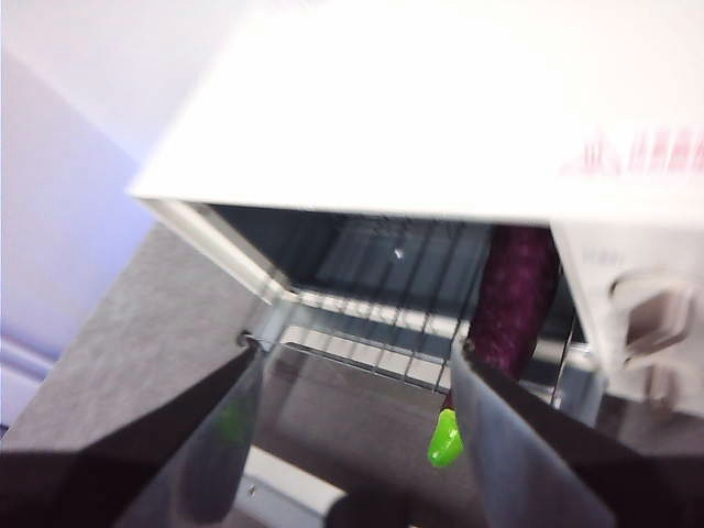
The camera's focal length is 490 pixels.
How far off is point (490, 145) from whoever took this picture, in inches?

8.3 inches.

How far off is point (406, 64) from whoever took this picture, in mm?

Close to 275 millimetres.

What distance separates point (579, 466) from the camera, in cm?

About 7.5 centimetres.

